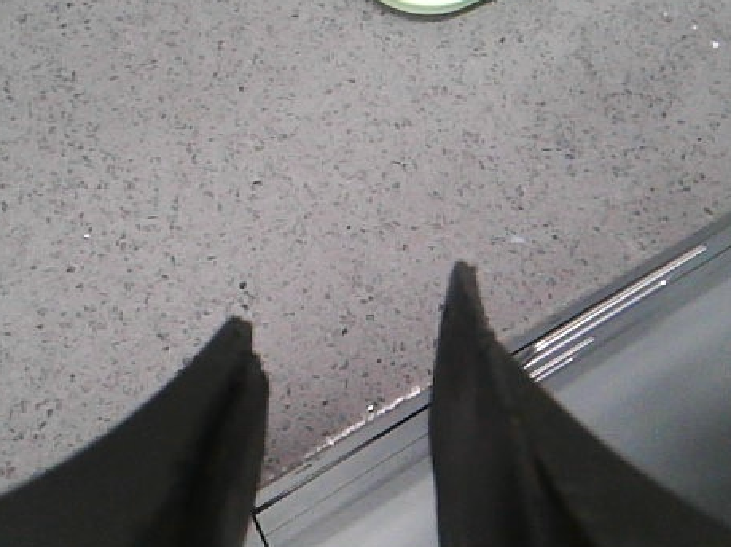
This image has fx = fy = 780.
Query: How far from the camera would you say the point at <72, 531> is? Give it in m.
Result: roughly 0.068 m
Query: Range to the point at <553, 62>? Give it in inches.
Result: roughly 12.9 in
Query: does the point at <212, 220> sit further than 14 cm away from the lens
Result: yes
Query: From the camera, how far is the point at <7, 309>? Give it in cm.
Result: roughly 27.0 cm
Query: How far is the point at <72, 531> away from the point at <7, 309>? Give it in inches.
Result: roughly 8.8 in
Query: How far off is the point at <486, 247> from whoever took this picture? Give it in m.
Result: roughly 0.293 m
